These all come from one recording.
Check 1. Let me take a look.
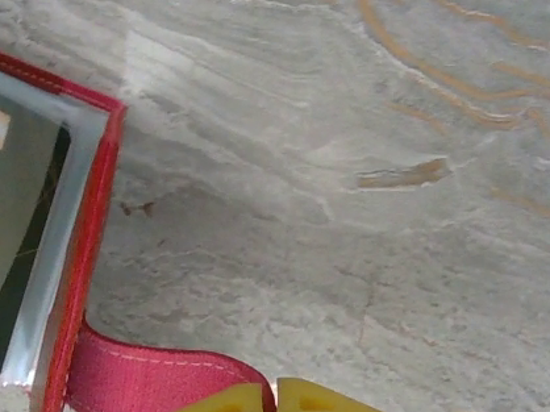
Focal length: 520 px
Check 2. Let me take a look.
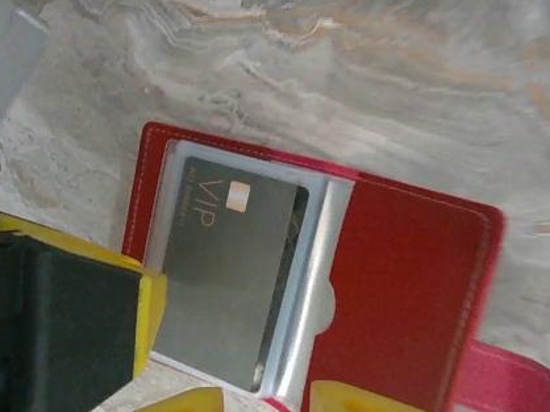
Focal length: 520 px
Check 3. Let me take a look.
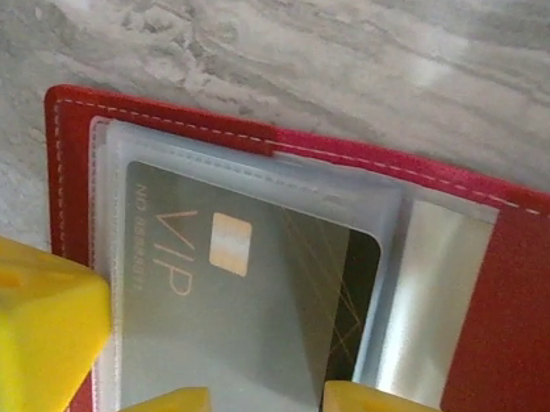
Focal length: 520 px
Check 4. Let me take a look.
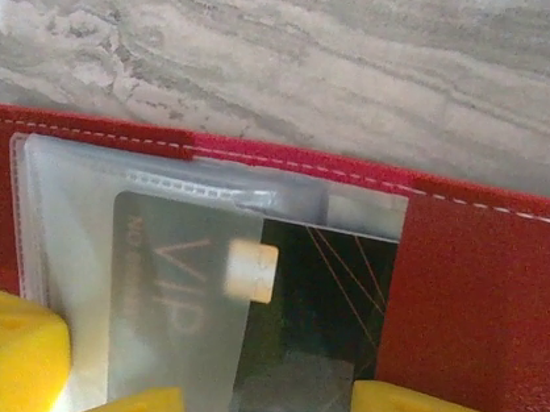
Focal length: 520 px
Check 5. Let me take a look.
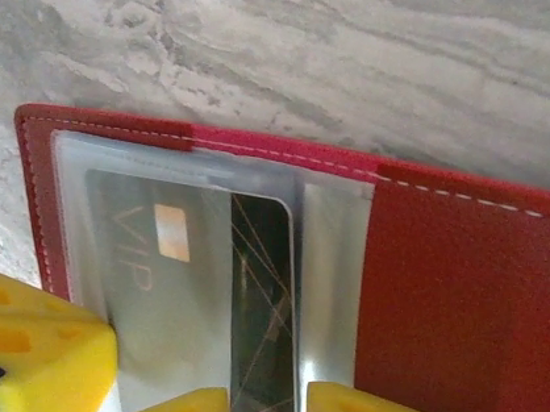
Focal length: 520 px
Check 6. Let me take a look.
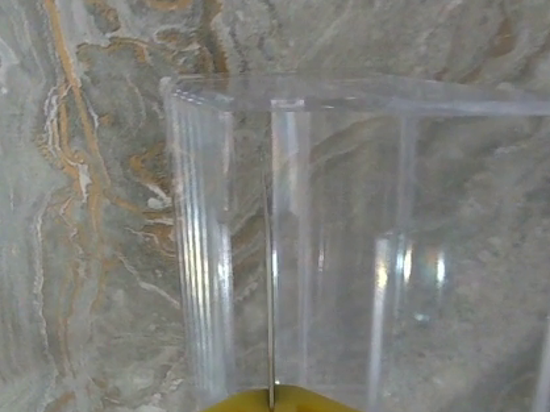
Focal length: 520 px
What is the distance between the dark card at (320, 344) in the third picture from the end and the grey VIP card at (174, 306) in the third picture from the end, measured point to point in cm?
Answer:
2.9
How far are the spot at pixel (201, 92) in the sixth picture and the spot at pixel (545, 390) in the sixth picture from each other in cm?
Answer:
15.9
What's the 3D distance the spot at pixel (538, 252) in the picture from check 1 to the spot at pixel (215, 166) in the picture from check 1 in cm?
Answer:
9.1
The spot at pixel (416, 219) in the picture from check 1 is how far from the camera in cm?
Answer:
14.0
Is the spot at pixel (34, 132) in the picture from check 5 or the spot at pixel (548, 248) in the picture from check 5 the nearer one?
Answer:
spot at pixel (548, 248) in the picture from check 5
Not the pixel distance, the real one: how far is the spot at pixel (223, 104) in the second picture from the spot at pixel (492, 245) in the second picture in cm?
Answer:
11.9
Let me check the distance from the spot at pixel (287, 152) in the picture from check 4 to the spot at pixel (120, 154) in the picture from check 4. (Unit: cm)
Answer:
3.4
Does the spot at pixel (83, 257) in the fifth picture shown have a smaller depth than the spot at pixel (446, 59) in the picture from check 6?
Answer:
Yep.
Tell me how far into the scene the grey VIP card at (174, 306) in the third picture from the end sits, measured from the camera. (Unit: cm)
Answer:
10.0
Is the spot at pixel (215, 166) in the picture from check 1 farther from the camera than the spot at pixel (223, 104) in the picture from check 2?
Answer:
Nope.
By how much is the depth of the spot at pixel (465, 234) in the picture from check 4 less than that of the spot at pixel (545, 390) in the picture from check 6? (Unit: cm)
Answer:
10.2
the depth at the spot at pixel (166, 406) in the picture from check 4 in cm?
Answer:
8.0
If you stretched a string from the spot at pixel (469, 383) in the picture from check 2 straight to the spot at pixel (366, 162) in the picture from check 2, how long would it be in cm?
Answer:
8.9
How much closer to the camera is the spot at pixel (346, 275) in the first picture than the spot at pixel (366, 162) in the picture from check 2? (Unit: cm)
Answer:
5.4
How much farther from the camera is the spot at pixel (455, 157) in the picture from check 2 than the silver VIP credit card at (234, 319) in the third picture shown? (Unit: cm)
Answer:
8.7
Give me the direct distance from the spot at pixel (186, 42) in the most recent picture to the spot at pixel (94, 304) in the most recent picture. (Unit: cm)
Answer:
8.7
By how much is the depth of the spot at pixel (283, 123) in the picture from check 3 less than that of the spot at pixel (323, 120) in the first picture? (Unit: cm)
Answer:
4.4
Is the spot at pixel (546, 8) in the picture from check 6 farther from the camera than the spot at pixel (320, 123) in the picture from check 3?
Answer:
Yep.
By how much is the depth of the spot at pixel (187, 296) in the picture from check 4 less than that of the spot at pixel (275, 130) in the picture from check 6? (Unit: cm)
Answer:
5.0
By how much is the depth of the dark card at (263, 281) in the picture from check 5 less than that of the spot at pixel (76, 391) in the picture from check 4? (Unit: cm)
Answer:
2.2
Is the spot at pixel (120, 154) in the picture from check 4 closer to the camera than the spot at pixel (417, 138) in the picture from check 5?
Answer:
Nope.
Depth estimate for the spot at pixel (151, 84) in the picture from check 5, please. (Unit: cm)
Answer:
11.1
